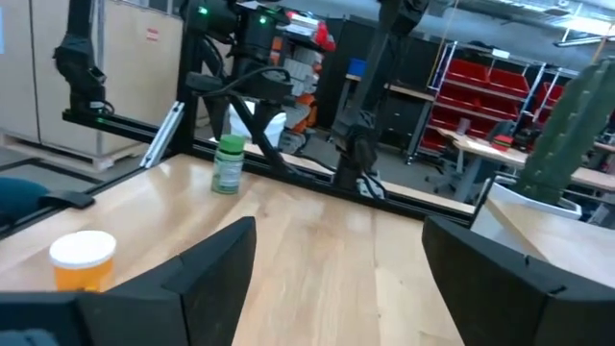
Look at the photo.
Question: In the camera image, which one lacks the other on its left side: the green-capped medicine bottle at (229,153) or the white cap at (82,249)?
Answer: The white cap

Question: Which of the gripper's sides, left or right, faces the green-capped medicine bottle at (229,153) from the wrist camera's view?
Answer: Left

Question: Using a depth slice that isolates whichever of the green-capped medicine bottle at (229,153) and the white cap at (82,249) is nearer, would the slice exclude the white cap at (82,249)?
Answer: No

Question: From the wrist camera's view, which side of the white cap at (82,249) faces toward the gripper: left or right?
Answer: Right

